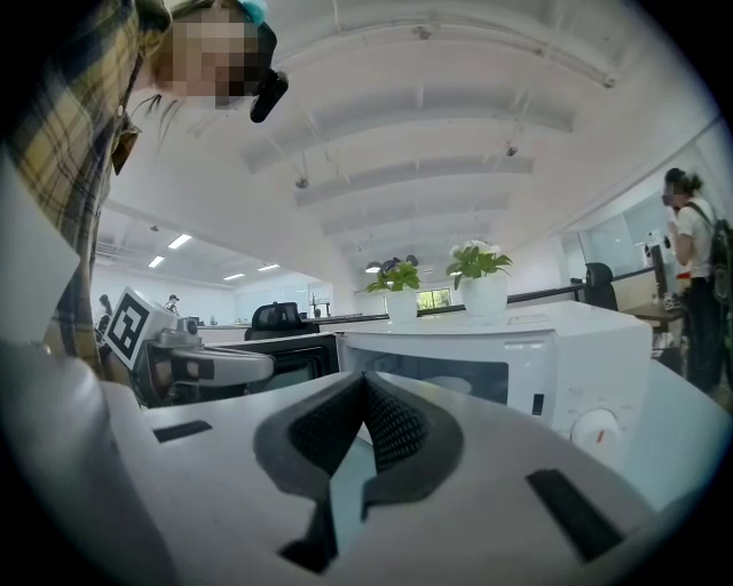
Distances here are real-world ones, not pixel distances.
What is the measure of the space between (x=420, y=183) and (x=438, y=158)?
0.689 m

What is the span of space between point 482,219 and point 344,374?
18.925ft

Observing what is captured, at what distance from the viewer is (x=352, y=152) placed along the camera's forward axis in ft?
8.090

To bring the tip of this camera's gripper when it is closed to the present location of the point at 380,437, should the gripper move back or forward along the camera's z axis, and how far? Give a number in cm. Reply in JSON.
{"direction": "back", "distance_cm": 2.4}

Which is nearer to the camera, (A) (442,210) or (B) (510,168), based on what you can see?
(B) (510,168)

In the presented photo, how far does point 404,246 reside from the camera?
210.89 inches

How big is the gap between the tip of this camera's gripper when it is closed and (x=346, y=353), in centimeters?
24.3

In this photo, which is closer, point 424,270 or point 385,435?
point 385,435

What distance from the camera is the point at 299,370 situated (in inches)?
11.80

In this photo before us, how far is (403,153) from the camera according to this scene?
2590mm

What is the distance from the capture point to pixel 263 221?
2.802 meters

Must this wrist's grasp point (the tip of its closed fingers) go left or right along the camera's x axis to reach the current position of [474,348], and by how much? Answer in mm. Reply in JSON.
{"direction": "right", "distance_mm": 119}

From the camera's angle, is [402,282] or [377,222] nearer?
[402,282]

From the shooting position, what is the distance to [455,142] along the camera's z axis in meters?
2.250

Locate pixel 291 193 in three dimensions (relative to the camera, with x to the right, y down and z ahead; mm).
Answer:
(-1609, -2034, 3218)

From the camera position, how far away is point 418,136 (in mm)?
2205

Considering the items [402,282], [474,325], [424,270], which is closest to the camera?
[474,325]

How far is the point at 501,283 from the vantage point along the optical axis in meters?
0.263

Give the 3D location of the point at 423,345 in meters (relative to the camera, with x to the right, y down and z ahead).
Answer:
(0.070, 0.070, 0.205)

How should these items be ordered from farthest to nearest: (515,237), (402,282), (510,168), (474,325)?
(515,237), (510,168), (402,282), (474,325)

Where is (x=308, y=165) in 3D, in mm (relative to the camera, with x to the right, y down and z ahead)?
(-1001, -2124, 2489)

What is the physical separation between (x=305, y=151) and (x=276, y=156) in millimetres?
453

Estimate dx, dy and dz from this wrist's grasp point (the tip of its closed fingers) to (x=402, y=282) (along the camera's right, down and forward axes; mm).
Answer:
(81, -69, 249)

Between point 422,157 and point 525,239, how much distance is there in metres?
3.362

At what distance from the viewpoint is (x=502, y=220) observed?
4.001m

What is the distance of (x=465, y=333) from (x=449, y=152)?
3737 mm

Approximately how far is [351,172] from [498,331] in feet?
11.955
